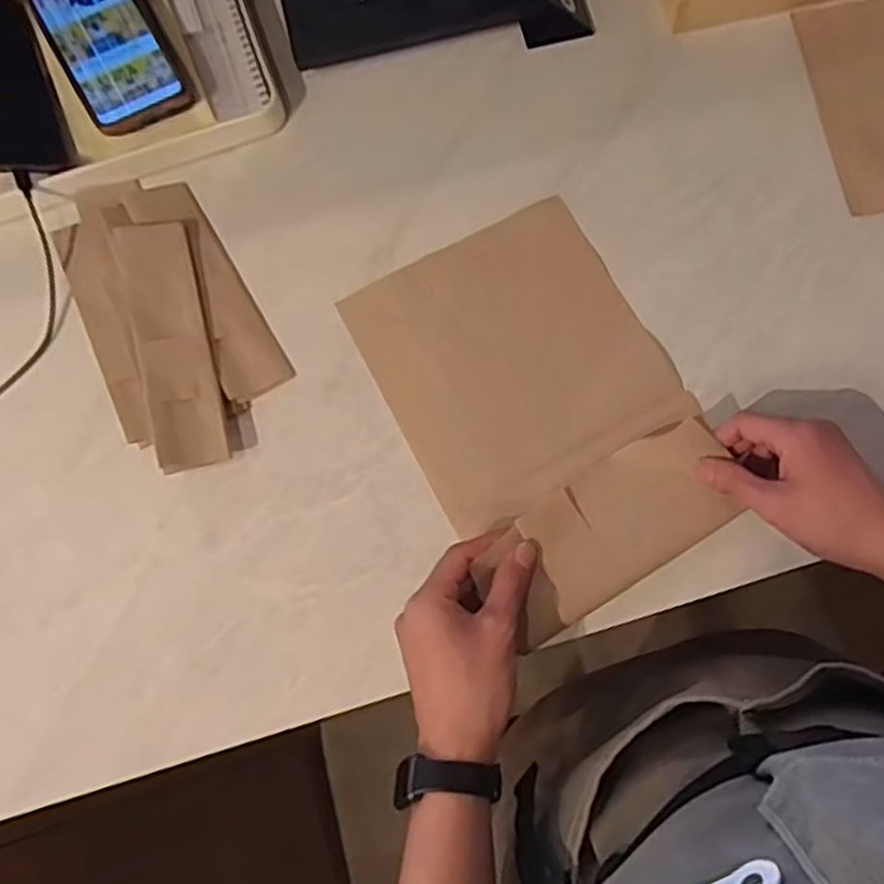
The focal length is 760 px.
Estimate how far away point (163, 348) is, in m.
0.561
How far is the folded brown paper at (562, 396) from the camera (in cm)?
56.3
